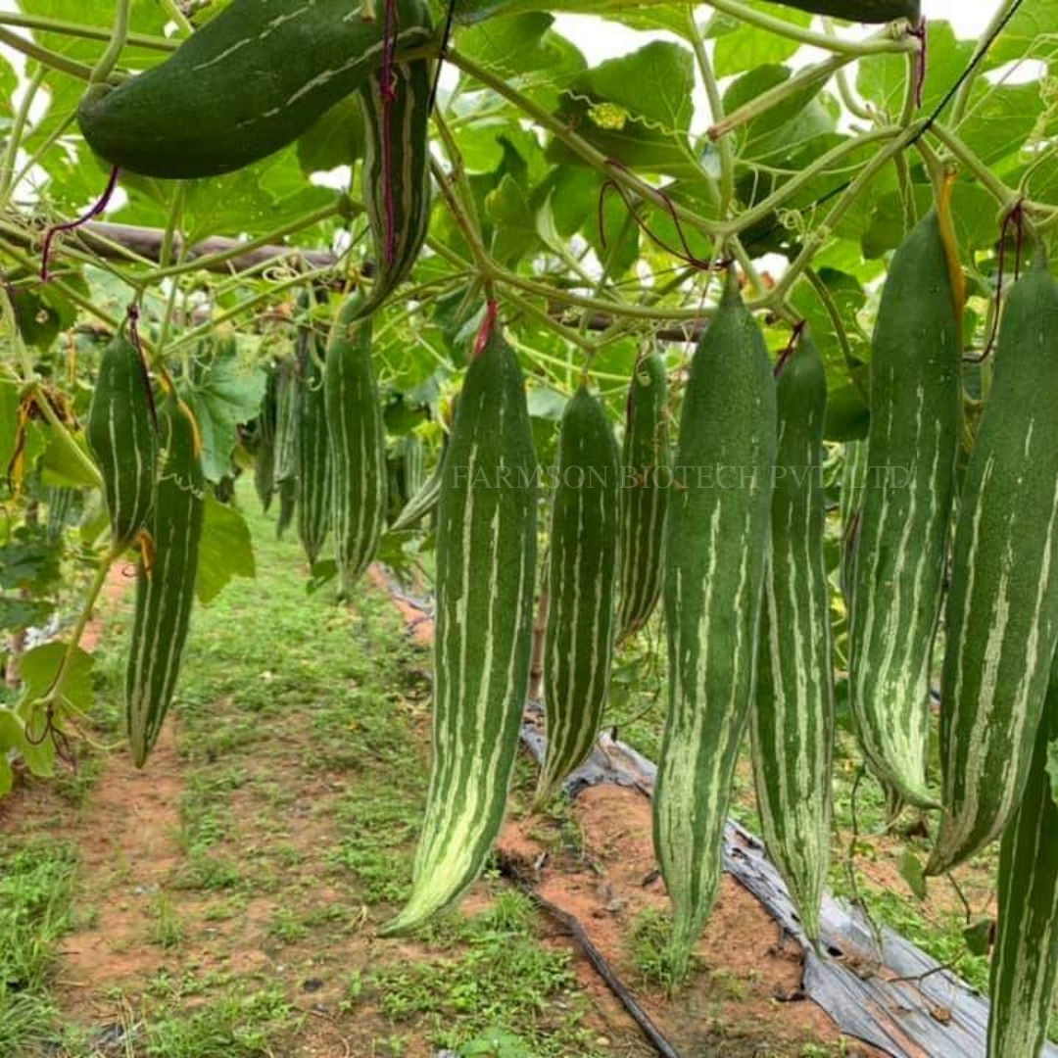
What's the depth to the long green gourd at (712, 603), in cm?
98.0

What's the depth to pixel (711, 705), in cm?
97.2

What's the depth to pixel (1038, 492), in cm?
95.1

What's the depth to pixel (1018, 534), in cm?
94.8

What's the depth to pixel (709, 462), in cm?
99.9

